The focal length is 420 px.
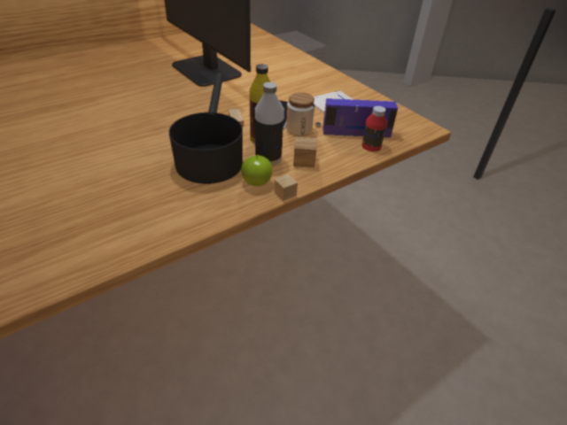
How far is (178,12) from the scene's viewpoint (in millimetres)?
1428

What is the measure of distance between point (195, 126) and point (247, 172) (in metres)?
0.219

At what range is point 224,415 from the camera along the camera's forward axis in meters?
1.443

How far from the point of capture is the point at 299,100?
1086mm

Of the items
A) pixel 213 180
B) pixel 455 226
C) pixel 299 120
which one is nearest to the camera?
pixel 213 180

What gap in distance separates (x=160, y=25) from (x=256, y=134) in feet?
3.104

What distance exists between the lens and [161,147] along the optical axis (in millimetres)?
1071

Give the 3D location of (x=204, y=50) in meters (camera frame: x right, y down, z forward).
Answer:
(-0.268, -0.547, 1.406)

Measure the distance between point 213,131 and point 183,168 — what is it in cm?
15.8

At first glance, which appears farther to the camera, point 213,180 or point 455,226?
point 455,226

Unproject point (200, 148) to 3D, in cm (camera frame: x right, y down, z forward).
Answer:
(-21.3, -16.5, 106.9)

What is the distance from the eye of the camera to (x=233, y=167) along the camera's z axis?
0.972 m

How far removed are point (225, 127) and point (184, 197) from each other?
0.747 feet

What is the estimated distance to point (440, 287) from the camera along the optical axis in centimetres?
190.9

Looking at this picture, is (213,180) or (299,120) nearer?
(213,180)

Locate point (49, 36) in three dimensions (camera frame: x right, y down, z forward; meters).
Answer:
(-0.809, -0.607, 1.435)

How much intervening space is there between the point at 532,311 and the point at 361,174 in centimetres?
131.0

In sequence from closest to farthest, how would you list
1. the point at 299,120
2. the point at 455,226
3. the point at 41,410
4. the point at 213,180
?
the point at 213,180
the point at 299,120
the point at 41,410
the point at 455,226

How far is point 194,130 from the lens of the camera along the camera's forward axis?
3.421ft

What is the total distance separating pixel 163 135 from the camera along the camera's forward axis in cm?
111.3

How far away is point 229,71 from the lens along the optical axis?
1417mm

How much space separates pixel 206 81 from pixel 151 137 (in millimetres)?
348
